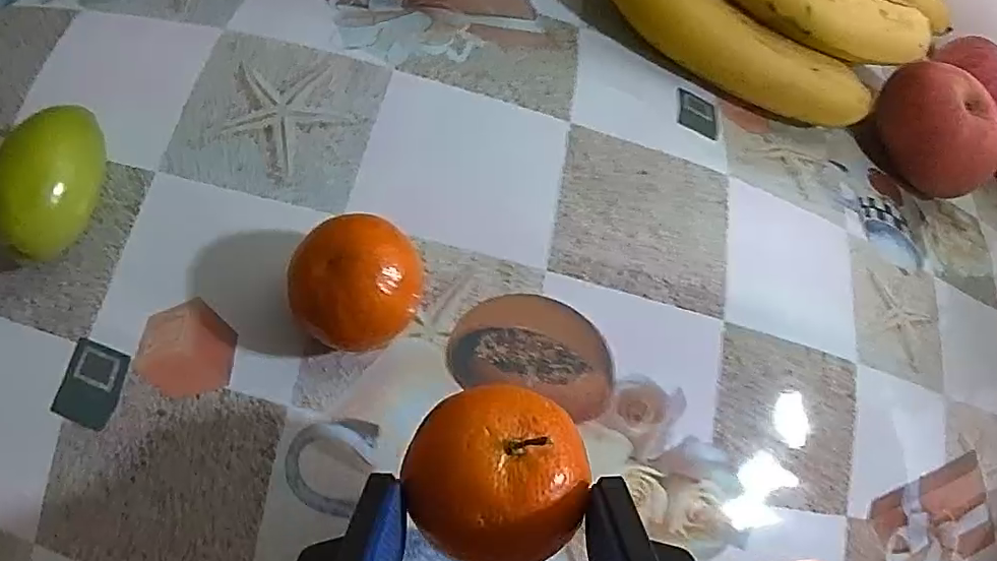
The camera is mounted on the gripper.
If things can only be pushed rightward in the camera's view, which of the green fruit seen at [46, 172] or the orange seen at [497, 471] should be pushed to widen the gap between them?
the orange
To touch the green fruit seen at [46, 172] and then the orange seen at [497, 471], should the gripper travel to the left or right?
right
